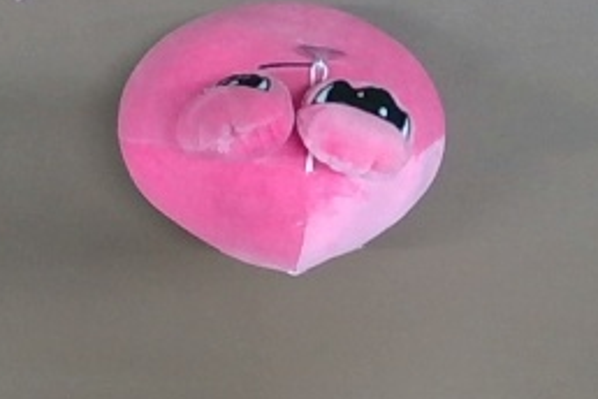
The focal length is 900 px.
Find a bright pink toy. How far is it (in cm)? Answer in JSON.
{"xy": [279, 124], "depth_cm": 40.8}
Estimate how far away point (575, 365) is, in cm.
63.7
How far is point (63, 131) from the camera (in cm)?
60.4
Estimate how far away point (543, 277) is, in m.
0.622
